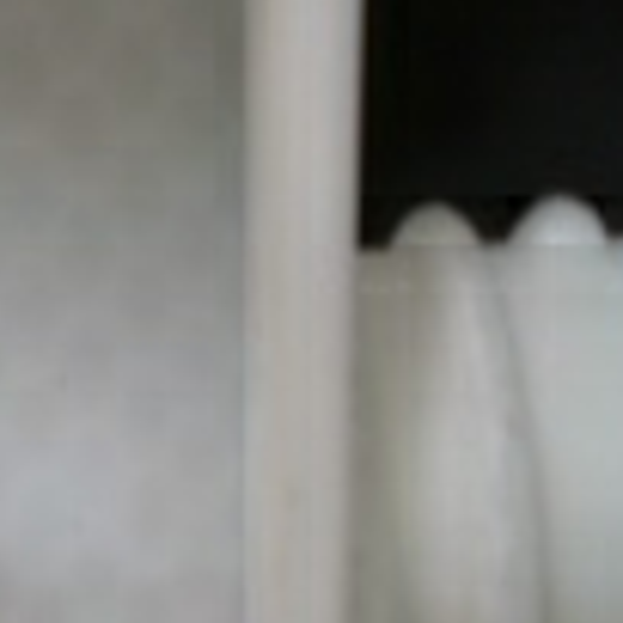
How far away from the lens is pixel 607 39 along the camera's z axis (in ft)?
0.331

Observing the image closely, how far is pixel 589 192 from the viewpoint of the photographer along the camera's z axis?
0.339 ft

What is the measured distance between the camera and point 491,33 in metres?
0.100

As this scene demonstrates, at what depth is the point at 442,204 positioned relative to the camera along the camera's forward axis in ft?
0.334

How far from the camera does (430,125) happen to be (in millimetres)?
100

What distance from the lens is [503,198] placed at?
0.103 metres

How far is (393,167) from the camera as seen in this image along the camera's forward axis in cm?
10.1

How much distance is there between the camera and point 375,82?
0.325ft
